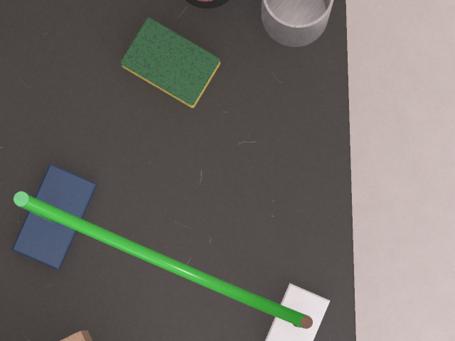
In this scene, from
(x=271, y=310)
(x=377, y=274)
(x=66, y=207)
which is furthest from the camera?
(x=377, y=274)

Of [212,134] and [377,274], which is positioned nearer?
[212,134]

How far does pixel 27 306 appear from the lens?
66.45 inches

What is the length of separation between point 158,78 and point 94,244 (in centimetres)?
20.6

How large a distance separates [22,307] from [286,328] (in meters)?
0.30

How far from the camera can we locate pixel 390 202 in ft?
8.58

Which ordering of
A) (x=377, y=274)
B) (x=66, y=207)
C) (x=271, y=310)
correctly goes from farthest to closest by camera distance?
(x=377, y=274) > (x=66, y=207) > (x=271, y=310)

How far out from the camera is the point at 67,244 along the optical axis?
1.68 meters

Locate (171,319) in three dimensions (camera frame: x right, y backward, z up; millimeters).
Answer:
(-64, -1684, -172)

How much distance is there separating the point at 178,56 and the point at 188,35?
0.04 metres

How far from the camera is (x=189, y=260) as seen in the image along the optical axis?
5.548 ft

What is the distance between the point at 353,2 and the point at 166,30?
1.02m

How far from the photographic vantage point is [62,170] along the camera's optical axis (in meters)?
1.69

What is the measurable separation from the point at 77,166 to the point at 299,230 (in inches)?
10.57

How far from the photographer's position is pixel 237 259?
66.55 inches

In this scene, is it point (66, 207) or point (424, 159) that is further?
point (424, 159)

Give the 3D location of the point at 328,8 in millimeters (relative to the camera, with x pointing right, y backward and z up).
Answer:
(111, -1602, 178)

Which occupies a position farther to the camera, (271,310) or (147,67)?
(147,67)

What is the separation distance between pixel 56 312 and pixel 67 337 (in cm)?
8.3

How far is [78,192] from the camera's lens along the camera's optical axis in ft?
5.53

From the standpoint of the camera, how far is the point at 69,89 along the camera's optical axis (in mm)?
1713

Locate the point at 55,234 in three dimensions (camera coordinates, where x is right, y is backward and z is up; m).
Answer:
(-0.198, -1.681, -0.074)

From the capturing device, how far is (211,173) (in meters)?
1.70
